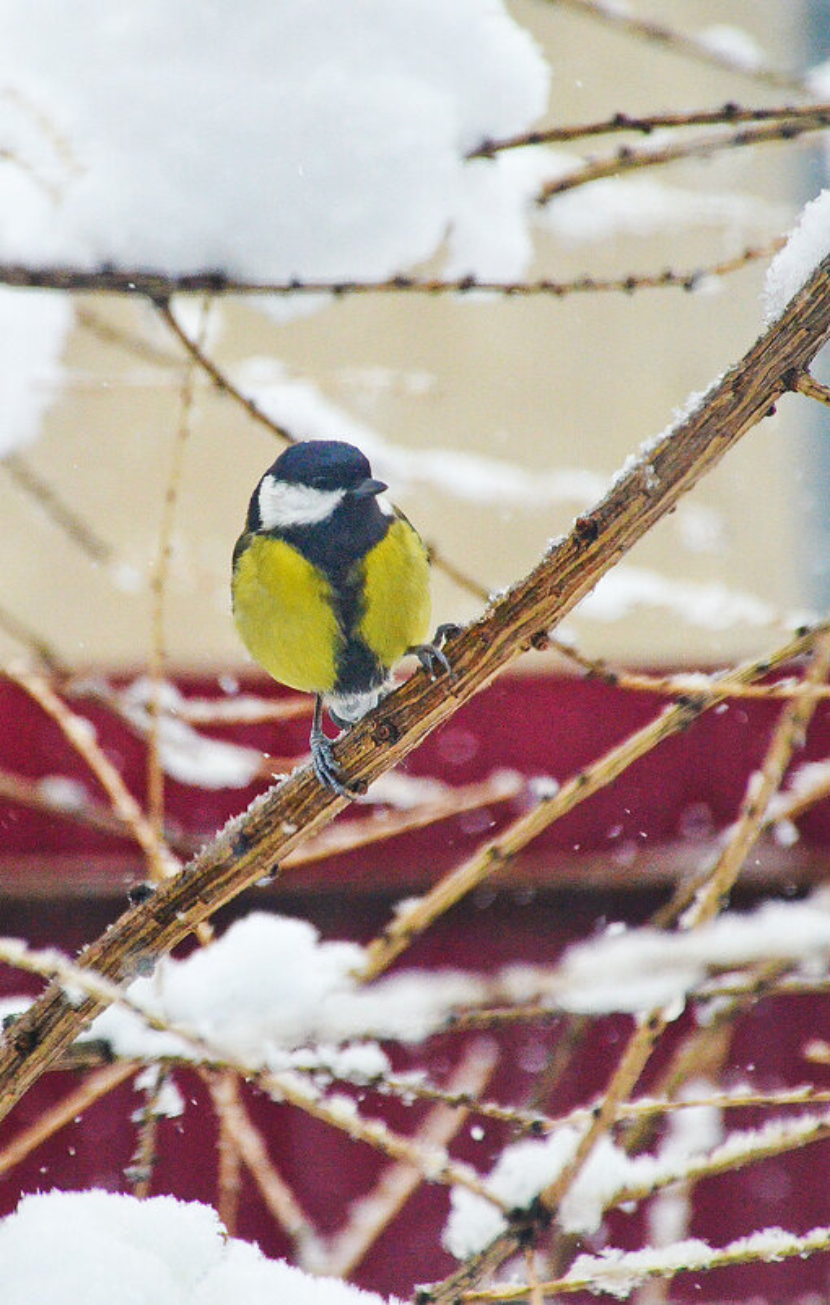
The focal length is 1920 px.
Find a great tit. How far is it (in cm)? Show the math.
Position in the image: (332, 586)
Opposite edges: (313, 440), (352, 794)
Apparent span = √((352 − 313)² + (794 − 440)²) = 356 px
Real span ≈ 9.8 cm
Depth = focal length × real span ÷ apparent span = 1920 × 9.8 ÷ 356 = 52.9 cm
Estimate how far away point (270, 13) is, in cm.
50.1
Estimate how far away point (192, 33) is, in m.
0.501
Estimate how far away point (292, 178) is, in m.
0.492
